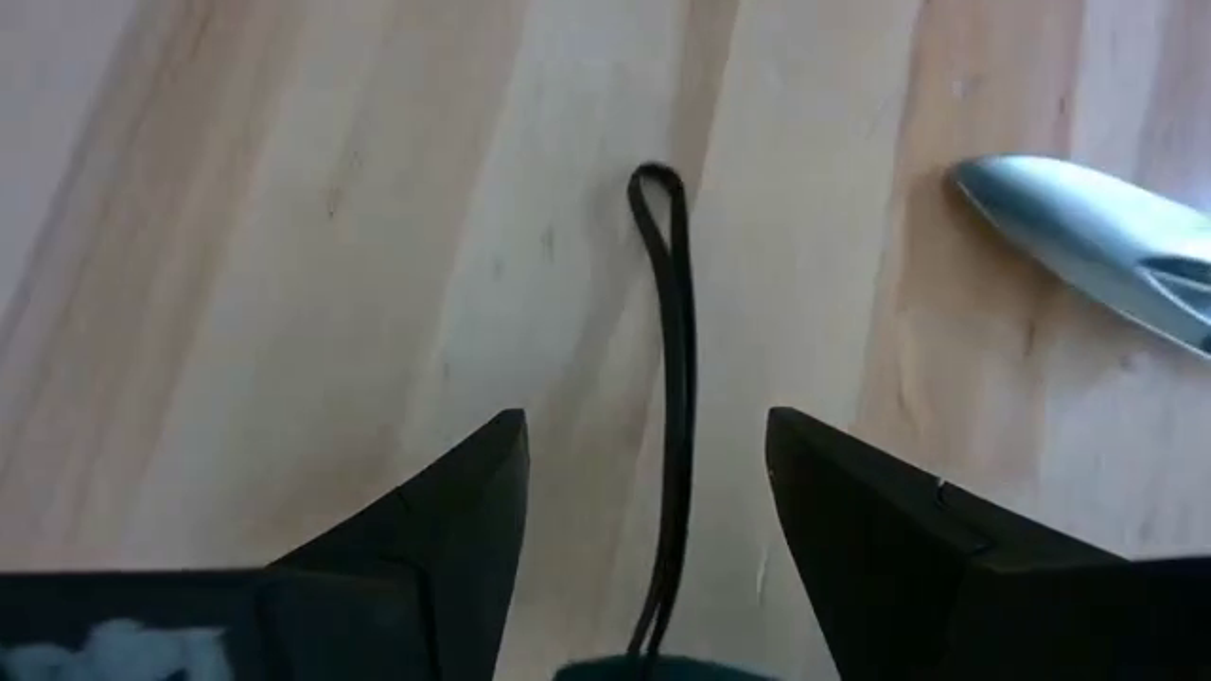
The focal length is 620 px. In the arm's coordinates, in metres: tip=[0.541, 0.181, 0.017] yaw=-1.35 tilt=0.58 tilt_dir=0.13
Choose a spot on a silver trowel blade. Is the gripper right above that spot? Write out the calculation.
Silver trowel blade: pixel (1096, 246)
Where the gripper would land: (649, 445)
Error right in the image ~ 0.100 m
Error up in the image ~ 0.044 m
Image right, in the arm's axes = (cos(yaw), sin(yaw)) = (cos(-1.35), sin(-1.35)) = (0.219, -0.976)
Image up, in the arm's axes = (-sin(yaw), cos(yaw)) = (0.976, 0.219)
Move = error right * image right + error up * image up = 0.100 * (0.219, -0.976) + 0.044 * (0.976, 0.219) = (0.065, -0.088) m
Goal = tip + move = (0.541, 0.181) + (0.065, -0.088) = (0.606, 0.093) m
Distance to move = sqrt(0.065**2 + (-0.088)**2) = 0.109 m
Lined up (within 0.02 m)? 0.109 >= 0.02, so no
